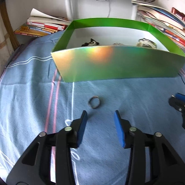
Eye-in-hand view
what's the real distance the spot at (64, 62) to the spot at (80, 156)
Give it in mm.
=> 141
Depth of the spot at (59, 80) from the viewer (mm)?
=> 173
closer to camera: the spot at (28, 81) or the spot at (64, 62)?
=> spot at (64, 62)
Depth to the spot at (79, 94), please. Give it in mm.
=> 154
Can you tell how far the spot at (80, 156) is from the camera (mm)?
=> 102
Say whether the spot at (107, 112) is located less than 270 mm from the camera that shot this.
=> Yes.
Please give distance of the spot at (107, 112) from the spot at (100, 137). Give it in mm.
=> 42
